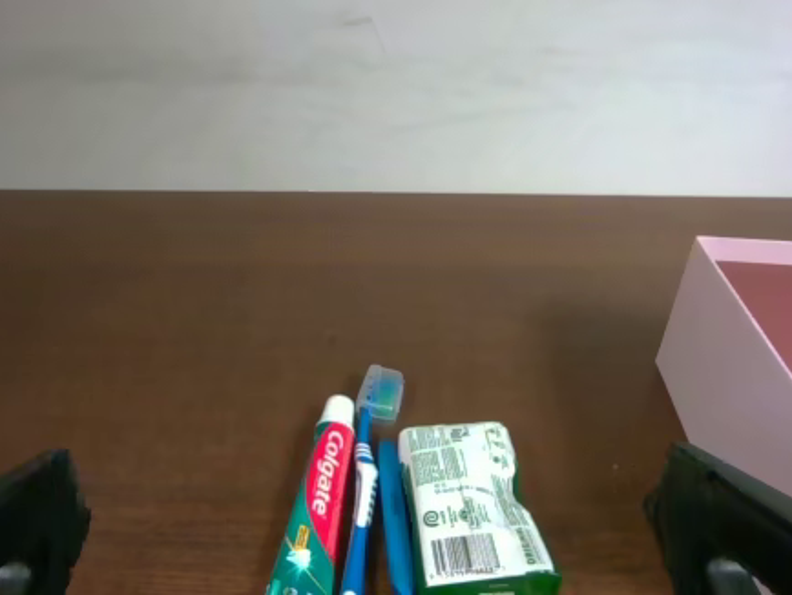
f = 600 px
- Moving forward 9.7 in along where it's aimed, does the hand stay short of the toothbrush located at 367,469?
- Nope
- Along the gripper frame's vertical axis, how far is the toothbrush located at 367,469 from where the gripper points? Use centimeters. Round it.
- Shift 15 cm down.
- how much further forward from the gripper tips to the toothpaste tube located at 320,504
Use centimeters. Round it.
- Looks like 12 cm.
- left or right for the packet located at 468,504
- I'd say right.
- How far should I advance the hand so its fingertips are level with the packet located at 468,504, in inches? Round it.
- 4 in from the fingertips.
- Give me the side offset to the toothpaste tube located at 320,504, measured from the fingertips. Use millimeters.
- 24 mm left, approximately.
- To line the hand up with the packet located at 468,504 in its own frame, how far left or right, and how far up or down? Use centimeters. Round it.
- You'd move 4 cm right and 13 cm down.
